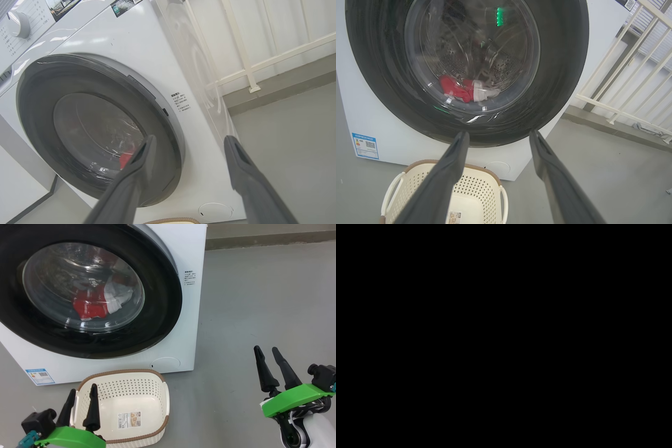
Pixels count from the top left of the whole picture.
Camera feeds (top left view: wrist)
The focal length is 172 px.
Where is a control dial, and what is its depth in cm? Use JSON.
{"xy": [18, 23], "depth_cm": 35.3}
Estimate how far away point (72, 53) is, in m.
0.377
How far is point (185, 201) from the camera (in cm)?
56.4
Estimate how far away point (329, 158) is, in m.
0.627
